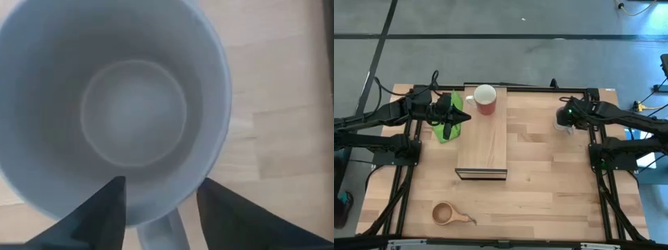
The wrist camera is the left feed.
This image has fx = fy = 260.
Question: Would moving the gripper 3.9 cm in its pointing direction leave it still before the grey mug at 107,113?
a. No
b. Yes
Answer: b

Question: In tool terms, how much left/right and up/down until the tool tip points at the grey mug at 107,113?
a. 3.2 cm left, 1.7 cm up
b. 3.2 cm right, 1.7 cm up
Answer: a

